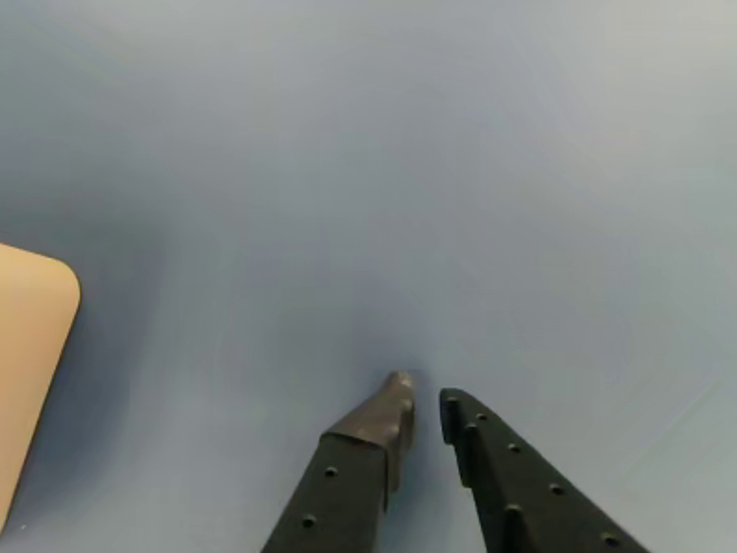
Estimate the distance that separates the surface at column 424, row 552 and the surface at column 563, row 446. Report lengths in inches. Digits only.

1.8

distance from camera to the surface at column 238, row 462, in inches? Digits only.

5.0

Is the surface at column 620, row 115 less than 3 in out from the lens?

No.

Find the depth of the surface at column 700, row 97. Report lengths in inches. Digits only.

5.1

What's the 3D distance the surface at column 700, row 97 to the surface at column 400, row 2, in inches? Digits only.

3.6

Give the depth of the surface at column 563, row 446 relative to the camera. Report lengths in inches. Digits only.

5.0

